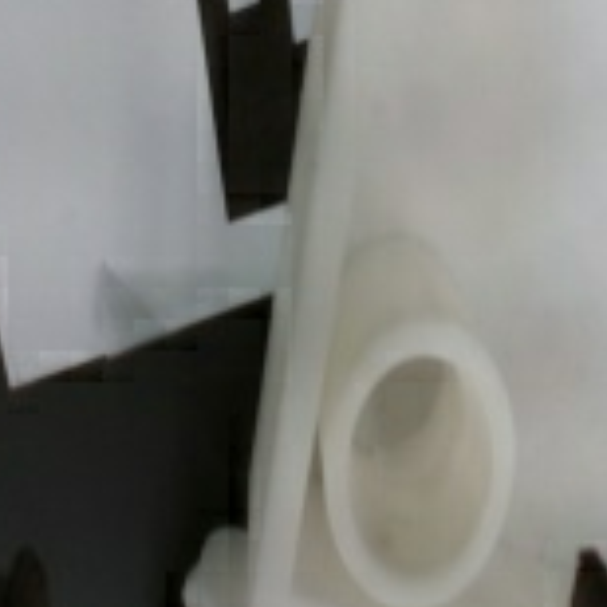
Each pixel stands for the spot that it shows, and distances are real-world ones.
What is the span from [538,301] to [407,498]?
3.8 cm

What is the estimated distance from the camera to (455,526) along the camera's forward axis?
0.400 ft

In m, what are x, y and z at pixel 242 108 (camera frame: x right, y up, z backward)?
(-0.013, 0.023, -0.128)

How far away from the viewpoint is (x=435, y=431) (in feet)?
0.45

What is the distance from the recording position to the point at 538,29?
12.8 centimetres

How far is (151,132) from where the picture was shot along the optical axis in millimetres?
128

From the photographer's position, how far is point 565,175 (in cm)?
13.5

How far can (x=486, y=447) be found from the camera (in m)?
0.12

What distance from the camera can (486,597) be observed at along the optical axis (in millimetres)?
136

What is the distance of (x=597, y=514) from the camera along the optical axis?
152 millimetres

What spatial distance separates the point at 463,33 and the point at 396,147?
0.060ft

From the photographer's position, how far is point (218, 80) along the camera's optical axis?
0.13m

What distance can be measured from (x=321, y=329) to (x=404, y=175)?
1.38 inches

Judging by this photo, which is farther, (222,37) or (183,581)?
(183,581)

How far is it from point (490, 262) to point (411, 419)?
26mm

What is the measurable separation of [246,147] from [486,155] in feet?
0.17

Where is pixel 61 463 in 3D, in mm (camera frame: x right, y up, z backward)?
(-56, -21, -143)

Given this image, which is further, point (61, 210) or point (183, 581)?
point (183, 581)

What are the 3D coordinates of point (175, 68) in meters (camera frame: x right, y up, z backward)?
(-0.026, 0.027, -0.126)

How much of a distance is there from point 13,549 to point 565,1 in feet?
0.46
